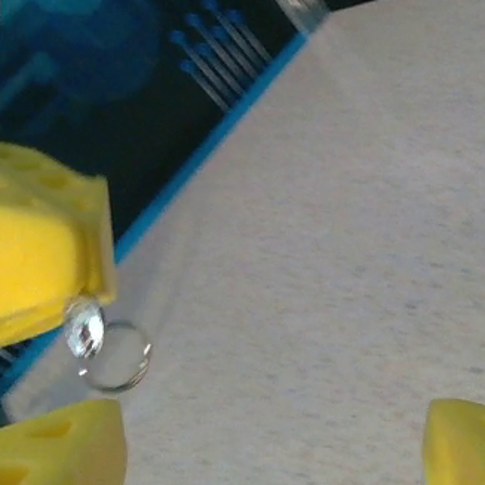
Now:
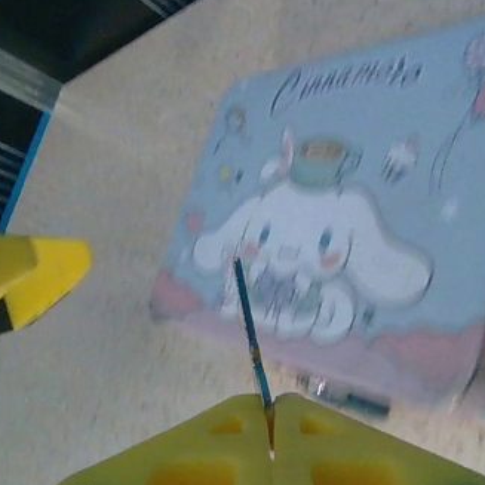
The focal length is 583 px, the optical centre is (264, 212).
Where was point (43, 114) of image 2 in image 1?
[298, 33]
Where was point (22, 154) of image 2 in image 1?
[270, 60]
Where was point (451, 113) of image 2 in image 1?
out of view
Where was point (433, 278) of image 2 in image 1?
out of view
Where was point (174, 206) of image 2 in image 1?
out of view
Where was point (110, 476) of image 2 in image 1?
on the gripper
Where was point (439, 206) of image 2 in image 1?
out of view
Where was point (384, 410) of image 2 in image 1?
out of view
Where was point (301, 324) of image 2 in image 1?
out of view
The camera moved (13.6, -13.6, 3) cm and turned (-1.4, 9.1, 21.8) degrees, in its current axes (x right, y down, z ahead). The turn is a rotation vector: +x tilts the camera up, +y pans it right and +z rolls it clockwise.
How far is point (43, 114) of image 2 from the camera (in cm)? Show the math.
In image 1: (298, 33)
Lens distortion: small
Corrected for the turn = (298, 33) rotated by (1.4, -9.1, -21.8) degrees = (134, 33)
Shift in x = 134 - 43 = 91 px
Pixels from centre = 134 - 264 = -130 px
Depth = (focal length × move right - pixels from centre × move ahead) / shift = (583 × 13.6 - (-130) × 3) / 91 = (7928.8 - (-390)) / 91 = 8318.8 / 91 = 91.4 cm
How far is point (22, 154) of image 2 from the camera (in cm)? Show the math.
In image 1: (270, 60)
Lens distortion: small
Corrected for the turn = (270, 60) rotated by (1.4, -9.1, -21.8) degrees = (117, 69)
Shift in x = 117 - 22 = 95 px
Pixels from centre = 117 - 264 = -147 px
Depth = (focal length × move right - pixels from centre × move ahead) / shift = (583 × 13.6 - (-147) × 3) / 95 = (7928.8 - (-441)) / 95 = 8369.8 / 95 = 88.1 cm
